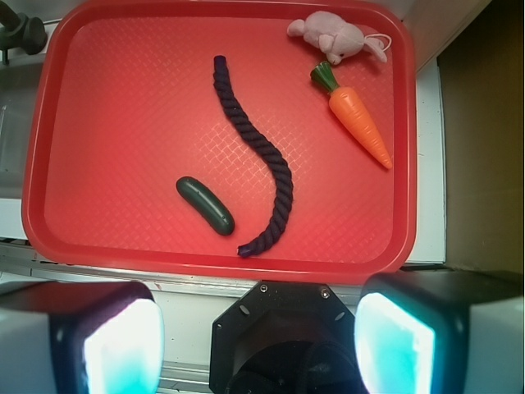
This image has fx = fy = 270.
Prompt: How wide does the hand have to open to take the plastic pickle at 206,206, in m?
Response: 0.023 meters

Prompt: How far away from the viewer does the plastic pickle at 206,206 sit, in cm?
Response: 27.2 centimeters

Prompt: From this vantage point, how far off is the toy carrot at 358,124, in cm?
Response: 27.3 centimeters

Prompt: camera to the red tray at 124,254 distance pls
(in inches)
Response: 11.1 inches

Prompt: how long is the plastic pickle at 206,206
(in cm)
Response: 7.5 centimeters

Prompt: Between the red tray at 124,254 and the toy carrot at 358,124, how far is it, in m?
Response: 0.277 meters

